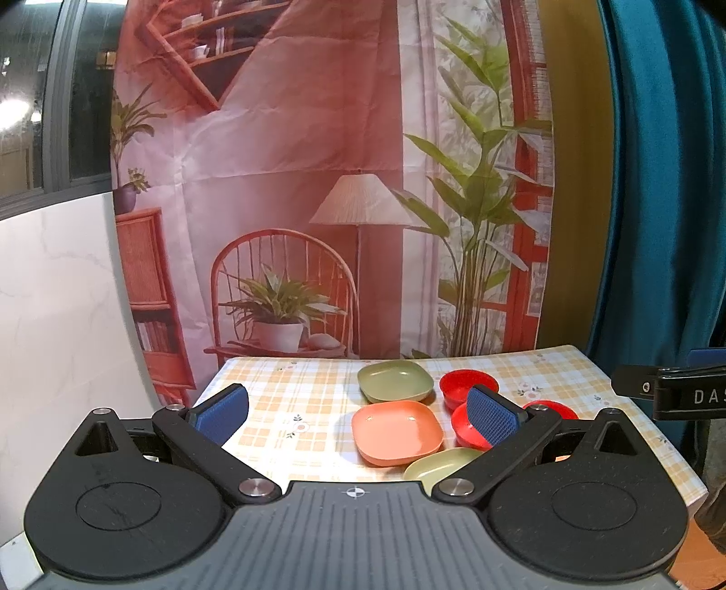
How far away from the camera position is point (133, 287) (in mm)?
921

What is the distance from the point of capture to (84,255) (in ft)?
2.83

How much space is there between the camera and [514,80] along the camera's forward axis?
64.0cm

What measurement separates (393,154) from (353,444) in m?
0.64

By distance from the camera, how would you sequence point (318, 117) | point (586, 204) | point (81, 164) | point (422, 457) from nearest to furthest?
point (422, 457), point (318, 117), point (586, 204), point (81, 164)

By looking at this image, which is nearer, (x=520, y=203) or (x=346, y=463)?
(x=346, y=463)

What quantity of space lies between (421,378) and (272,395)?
324 millimetres

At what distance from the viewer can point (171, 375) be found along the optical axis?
102.8 centimetres

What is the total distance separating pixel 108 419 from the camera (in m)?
0.08

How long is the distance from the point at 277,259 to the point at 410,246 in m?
0.34

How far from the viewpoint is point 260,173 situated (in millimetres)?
782

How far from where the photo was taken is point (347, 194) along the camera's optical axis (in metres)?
0.79

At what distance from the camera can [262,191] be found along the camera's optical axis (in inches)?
31.38

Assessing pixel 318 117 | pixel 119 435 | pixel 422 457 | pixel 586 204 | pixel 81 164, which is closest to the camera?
pixel 119 435

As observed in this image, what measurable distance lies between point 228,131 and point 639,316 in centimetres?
106.5

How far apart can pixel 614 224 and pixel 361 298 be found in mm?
787

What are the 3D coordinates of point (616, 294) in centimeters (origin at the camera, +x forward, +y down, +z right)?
(69.8, -3.0, 68.7)

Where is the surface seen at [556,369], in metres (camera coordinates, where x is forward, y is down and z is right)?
(0.732, 0.158, 0.502)

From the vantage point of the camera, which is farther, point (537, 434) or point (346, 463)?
point (346, 463)

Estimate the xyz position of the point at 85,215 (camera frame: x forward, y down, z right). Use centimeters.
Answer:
(83.8, -30.6, -91.1)

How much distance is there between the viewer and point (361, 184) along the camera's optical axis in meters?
0.78

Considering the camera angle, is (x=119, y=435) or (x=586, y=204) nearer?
(x=119, y=435)

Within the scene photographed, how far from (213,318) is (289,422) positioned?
476 mm
